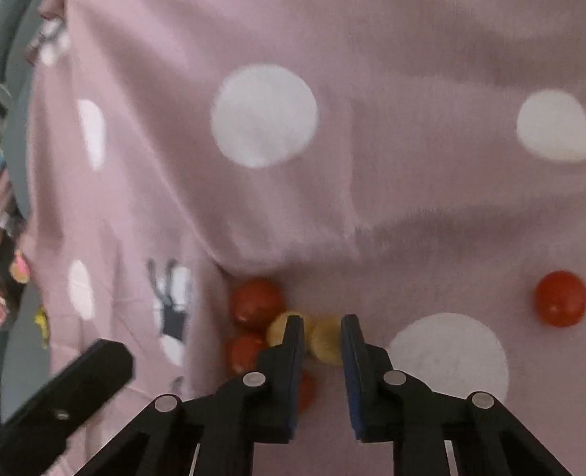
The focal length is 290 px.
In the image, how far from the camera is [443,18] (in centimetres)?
11.2

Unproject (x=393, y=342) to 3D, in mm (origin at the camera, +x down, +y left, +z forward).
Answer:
(54, -51, 137)

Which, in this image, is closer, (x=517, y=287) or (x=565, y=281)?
(x=565, y=281)

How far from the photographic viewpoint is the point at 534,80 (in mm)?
117

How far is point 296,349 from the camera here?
0.306 feet

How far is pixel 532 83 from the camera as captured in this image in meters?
0.119

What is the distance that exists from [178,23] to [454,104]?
191 millimetres

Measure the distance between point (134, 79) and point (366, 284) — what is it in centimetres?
20.6

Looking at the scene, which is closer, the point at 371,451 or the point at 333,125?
the point at 371,451

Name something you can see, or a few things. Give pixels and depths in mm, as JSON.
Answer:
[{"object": "lone red fruit", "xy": [561, 299], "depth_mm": 86}, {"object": "yellow fruit", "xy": [327, 340], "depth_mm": 130}]

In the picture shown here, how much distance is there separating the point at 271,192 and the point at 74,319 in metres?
0.318

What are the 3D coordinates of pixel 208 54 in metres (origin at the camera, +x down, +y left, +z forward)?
(-0.122, 0.059, 0.161)

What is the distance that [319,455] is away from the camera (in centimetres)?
12.1

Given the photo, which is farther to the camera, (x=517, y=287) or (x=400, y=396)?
(x=517, y=287)

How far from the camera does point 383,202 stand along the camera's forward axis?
0.141m

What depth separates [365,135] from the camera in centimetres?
15.7

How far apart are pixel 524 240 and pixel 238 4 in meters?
0.216

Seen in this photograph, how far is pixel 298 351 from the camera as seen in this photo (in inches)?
3.71
